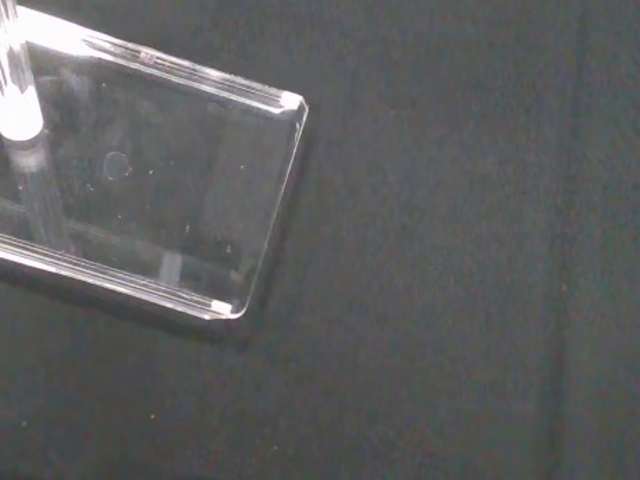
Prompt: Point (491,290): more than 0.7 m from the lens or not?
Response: no

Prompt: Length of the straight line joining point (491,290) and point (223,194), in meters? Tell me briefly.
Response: Straight-line distance, point (491,290) to point (223,194): 0.107 m.

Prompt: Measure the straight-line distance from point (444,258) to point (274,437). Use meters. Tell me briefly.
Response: Straight-line distance, point (444,258) to point (274,437): 0.094 m.

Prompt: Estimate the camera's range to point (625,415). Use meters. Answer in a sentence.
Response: The estimated depth of point (625,415) from the camera is 0.314 m.

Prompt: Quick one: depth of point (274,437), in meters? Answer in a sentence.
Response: Along the camera's viewing axis, point (274,437) is 0.285 m out.

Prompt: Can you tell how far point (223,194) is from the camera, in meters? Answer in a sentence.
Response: The camera's distance to point (223,194) comes out to 0.315 m.

